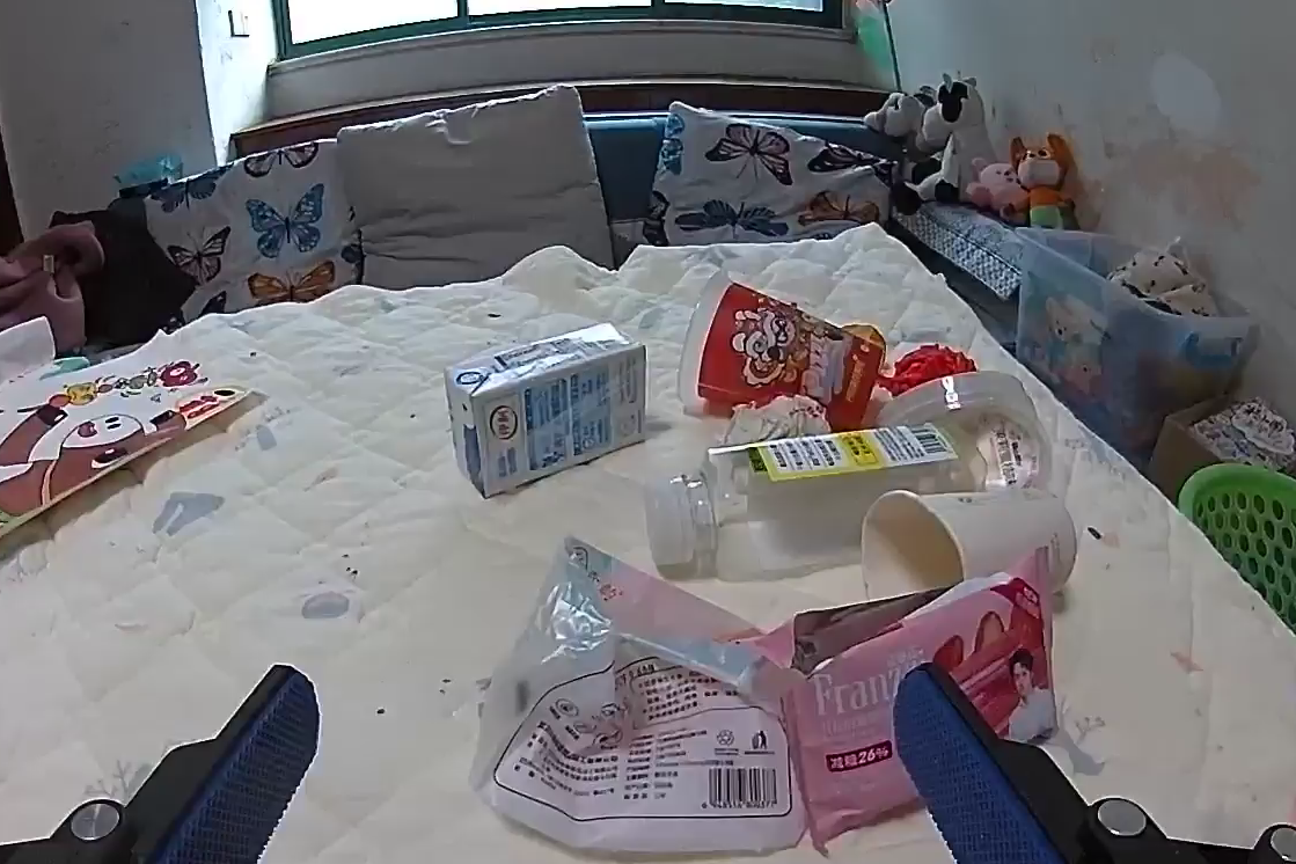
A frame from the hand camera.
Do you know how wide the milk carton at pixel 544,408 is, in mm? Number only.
73
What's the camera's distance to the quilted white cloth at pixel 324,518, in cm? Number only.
38.3
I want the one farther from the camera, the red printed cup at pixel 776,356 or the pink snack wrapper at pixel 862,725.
red printed cup
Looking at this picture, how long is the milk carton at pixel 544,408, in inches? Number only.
4.5
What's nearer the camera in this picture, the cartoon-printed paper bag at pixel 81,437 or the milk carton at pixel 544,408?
milk carton
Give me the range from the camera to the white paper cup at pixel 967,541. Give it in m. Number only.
0.247
